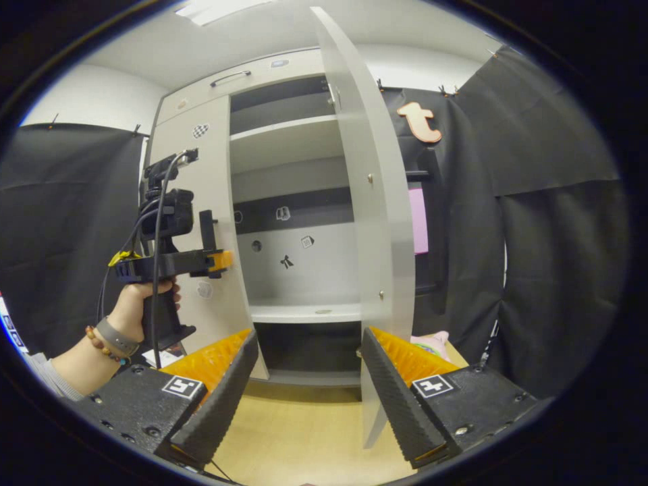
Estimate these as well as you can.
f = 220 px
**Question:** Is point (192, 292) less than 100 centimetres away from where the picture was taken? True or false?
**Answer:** true

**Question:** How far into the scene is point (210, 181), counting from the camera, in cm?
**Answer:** around 39.4 centimetres

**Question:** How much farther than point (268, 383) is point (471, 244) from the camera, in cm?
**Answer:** around 34.1 centimetres

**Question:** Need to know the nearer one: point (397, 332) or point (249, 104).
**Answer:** point (397, 332)

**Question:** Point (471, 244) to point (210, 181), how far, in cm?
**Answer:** around 102.8 centimetres

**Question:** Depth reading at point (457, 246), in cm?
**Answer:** around 84.3 centimetres

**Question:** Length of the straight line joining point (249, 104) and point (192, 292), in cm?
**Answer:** around 56.4 centimetres

